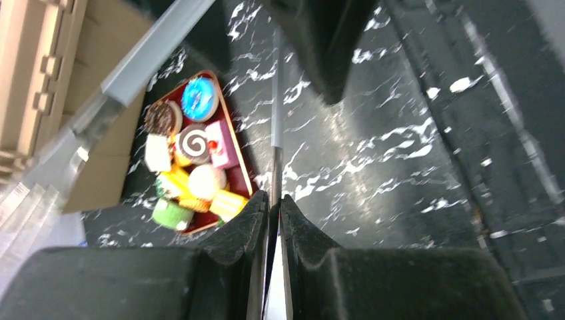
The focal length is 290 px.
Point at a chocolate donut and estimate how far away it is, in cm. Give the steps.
Pixel: (191, 143)
Opposite edges: (188, 126), (194, 163)
Apparent size = √((194 − 188)² + (163 − 126)²) = 37 px
True size ≈ 5.9 cm
Distance from the camera = focal length × true size ÷ apparent size = 290 × 5.9 ÷ 37 = 46.2 cm
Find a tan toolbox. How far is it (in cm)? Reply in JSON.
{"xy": [67, 38], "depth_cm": 37.9}
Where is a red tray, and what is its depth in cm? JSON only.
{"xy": [242, 187], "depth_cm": 44.2}
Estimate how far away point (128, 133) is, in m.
0.534
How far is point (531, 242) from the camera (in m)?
0.291
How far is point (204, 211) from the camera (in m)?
0.458
